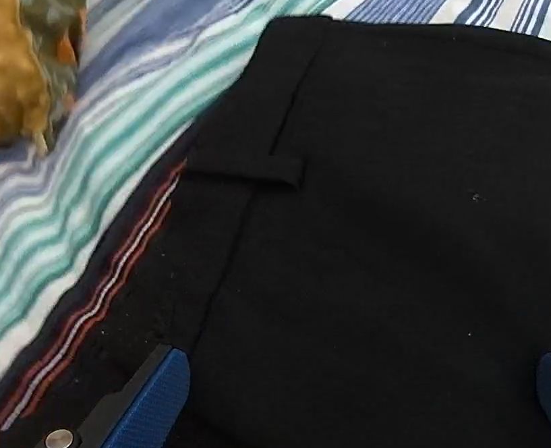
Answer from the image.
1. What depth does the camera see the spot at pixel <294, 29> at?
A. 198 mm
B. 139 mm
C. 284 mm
A
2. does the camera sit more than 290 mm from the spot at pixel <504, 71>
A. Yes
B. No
B
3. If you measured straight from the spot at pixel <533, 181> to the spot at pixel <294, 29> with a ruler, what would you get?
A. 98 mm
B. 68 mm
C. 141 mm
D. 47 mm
C
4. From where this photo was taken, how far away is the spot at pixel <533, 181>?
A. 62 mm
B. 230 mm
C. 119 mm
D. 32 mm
C
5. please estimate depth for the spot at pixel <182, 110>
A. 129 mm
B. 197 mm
B
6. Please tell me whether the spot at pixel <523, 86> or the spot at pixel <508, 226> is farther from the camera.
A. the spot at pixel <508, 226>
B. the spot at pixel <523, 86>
B
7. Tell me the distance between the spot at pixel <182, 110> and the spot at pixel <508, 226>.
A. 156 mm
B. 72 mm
A
